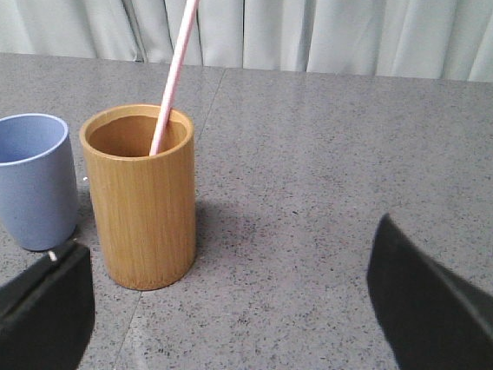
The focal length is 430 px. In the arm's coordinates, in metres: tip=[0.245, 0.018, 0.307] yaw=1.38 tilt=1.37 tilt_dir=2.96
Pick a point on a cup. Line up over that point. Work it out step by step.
Cup: at (34, 140)
Spot straight below the gripper: below the image
Gap right in the image ≈ -0.175 m
Gap up in the image ≈ 0.250 m
Image right, in the arm's axes = (cos(yaw), sin(yaw)) = (cos(1.38), sin(1.38)) = (0.190, 0.982)
Image up, in the arm's axes = (-sin(yaw), cos(yaw)) = (-0.982, 0.190)
Move = gap right × image right + gap up × image up = -0.175 × (0.190, 0.982) + 0.250 × (-0.982, 0.190) = (-0.279, -0.124) m
Target = tip + move = (0.245, 0.018) + (-0.279, -0.124) = (-0.034, -0.106) m
Length of the move = √((-0.279)² + (-0.124)²) = 0.305 m
Lined up before the move (within 0.02 m)? 0.305 ≥ 0.02, so no
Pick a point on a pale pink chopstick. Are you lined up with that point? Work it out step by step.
Pale pink chopstick: at (188, 18)
Spot straight below the gripper: below the image
Gap right in the image ≈ -0.026 m
Gap up in the image ≈ 0.242 m
Image right, in the arm's axes = (cos(yaw), sin(yaw)) = (cos(1.38), sin(1.38)) = (0.190, 0.982)
Image up, in the arm's axes = (-sin(yaw), cos(yaw)) = (-0.982, 0.190)
Move = gap right × image right + gap up × image up = -0.026 × (0.190, 0.982) + 0.242 × (-0.982, 0.190) = (-0.243, 0.020) m
Target = tip + move = (0.245, 0.018) + (-0.243, 0.020) = (0.002, 0.038) m
Length of the move = √((-0.243)² + 0.020²) = 0.244 m
Lined up (within 0.02 m)? 0.244 ≥ 0.02, so no
